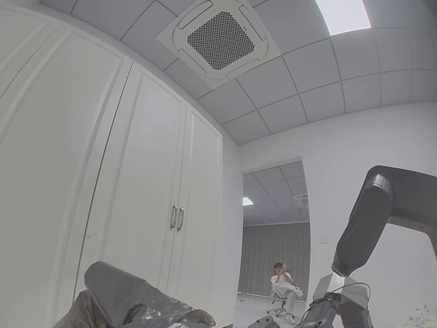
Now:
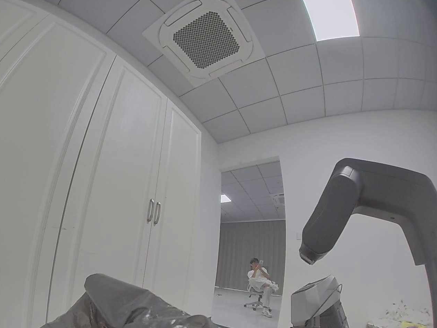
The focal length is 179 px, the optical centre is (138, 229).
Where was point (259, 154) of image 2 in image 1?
[280, 155]
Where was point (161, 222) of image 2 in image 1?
[184, 227]
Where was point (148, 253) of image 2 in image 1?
[171, 260]
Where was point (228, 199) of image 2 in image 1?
[251, 202]
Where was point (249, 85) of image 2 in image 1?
[267, 84]
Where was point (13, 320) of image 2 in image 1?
[37, 326]
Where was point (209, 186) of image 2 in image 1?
[231, 189]
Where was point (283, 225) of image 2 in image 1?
[307, 228]
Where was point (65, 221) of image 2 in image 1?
[89, 229]
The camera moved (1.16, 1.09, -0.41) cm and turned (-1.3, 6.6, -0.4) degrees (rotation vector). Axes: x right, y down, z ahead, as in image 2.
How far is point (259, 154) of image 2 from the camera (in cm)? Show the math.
Match in image 1: (280, 155)
Lens distortion: too large to triangulate
Depth ≈ 219.8 cm
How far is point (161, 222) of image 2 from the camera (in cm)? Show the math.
Match in image 1: (184, 227)
Lens distortion: small
With the camera's turn undone = (184, 227) rotated by (1.3, -6.6, 0.4) degrees = (163, 223)
Disparity in x = 163 - 161 = 2 px, too small to triangulate
Depth ≈ 85.9 cm
